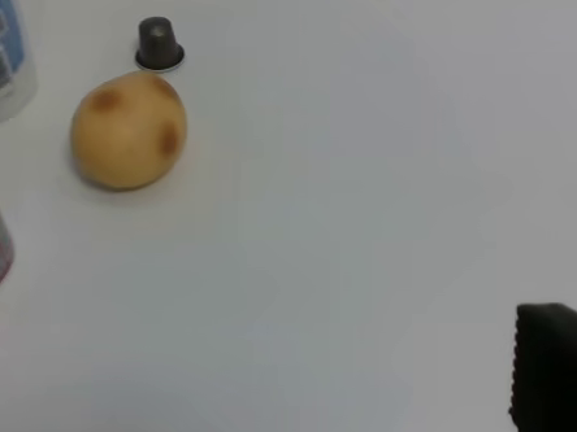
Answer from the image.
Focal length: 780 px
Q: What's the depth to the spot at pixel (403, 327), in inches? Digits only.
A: 16.7
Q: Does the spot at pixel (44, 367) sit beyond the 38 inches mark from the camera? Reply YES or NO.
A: NO
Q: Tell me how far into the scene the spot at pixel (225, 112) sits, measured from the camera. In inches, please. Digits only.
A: 20.8
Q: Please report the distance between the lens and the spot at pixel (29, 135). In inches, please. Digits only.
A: 19.8
